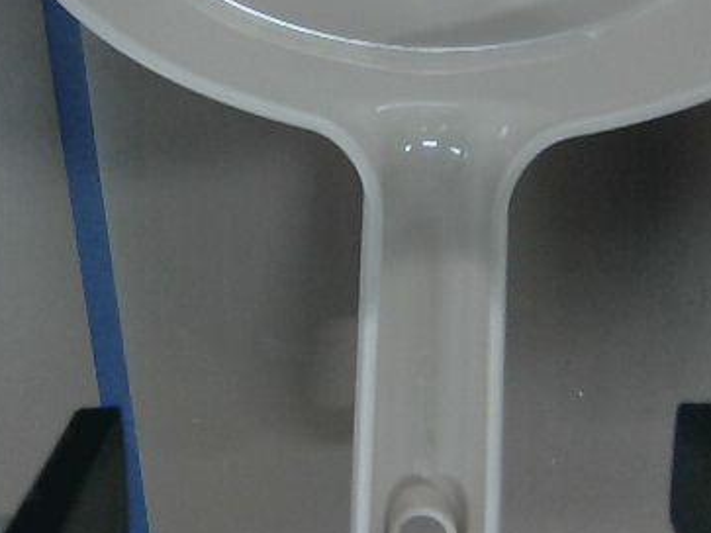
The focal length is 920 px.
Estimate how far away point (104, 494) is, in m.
0.125
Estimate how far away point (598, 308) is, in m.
0.267
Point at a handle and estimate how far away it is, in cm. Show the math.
Position in the image: (437, 179)
Endpoints: (358, 388), (500, 393)
Apparent size = √((500 − 358)² + (393 − 388)²) = 142 px
Physical size ≈ 3.0 cm
Depth = focal length × physical size ÷ apparent size = 920 × 3.0 ÷ 142 = 19.4 cm
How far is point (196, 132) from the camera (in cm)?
25.9
